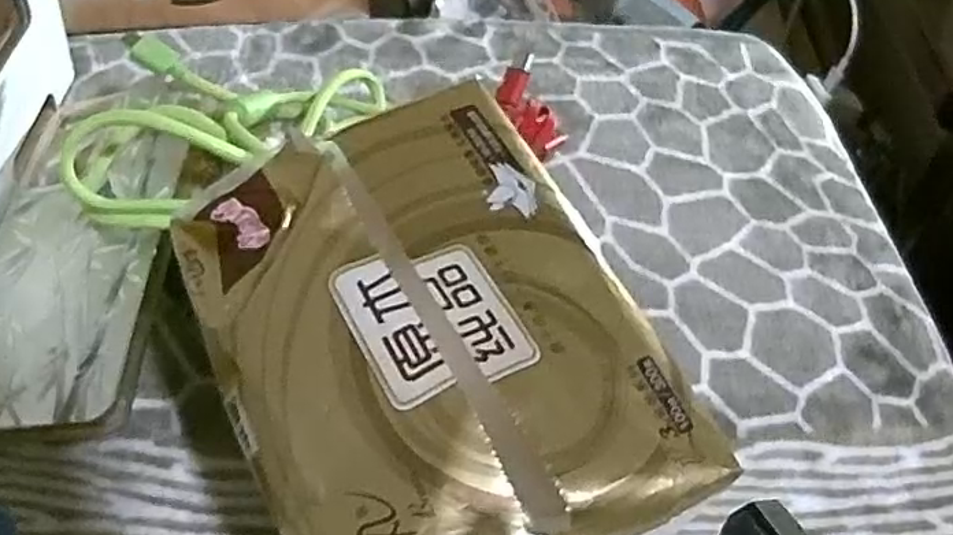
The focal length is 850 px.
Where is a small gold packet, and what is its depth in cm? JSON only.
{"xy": [378, 468], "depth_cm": 17.3}
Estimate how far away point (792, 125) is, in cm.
34.6
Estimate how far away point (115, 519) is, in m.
0.225
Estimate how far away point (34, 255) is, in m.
0.273
